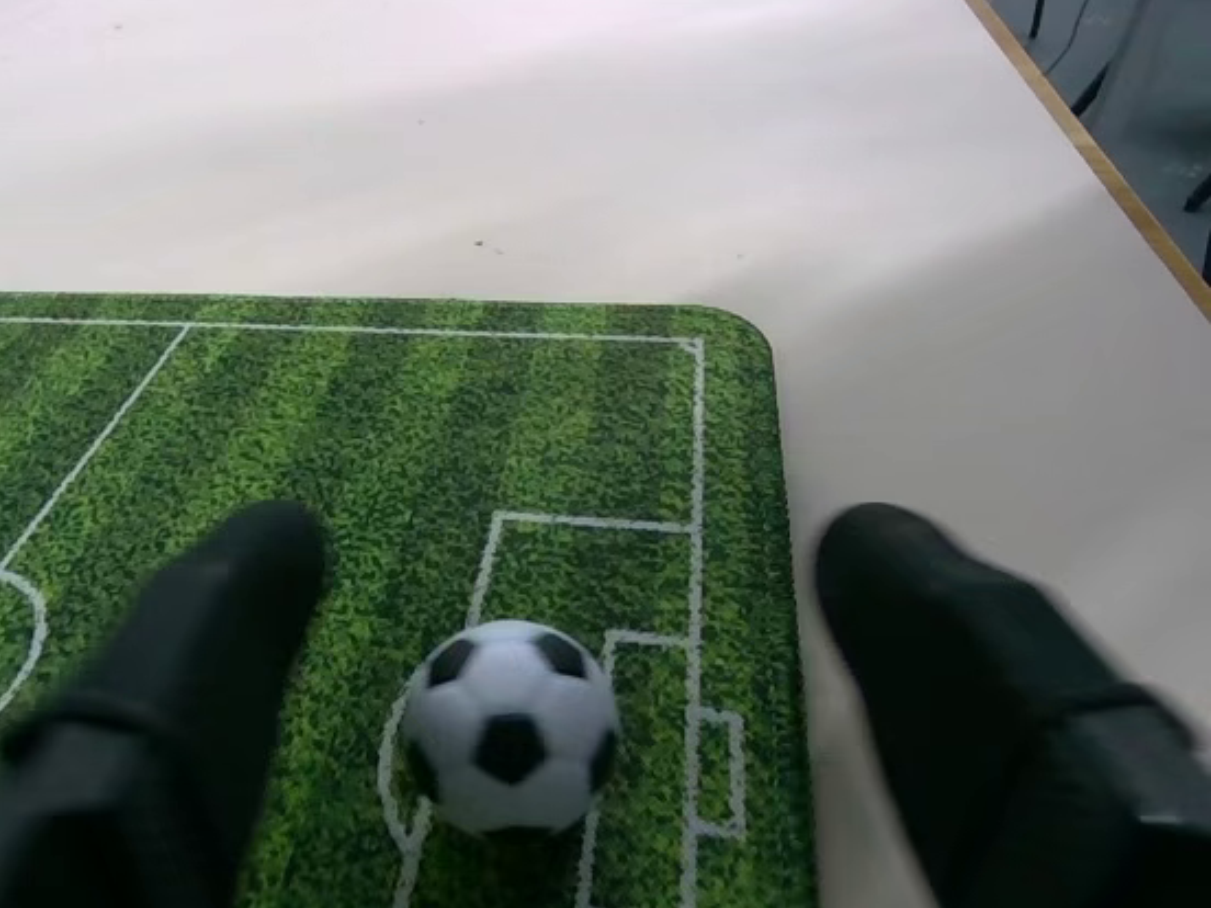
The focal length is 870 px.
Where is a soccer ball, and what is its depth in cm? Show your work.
Location: (510, 727)
Endpoints: (402, 728), (619, 728)
Apparent size = 619 - 402 = 217 px
Actual size ≈ 2.5 cm
Depth = focal length · actual size / apparent size = 870 · 2.5 / 217 = 10.0 cm
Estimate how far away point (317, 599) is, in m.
0.11
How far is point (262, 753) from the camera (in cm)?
9.1
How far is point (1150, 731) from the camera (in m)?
0.06
